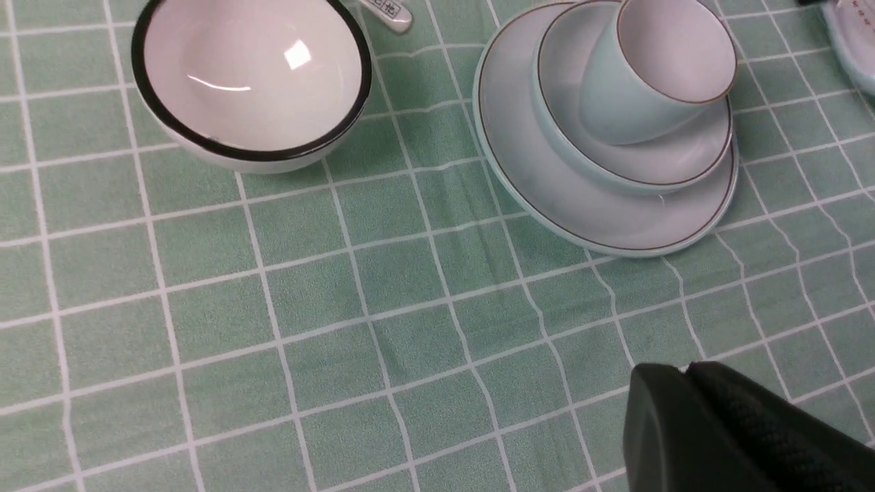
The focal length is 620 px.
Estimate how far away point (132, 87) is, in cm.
33.8
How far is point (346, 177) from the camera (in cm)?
35.3
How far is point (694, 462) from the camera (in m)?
0.087
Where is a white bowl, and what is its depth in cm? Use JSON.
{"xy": [253, 65], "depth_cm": 33.0}
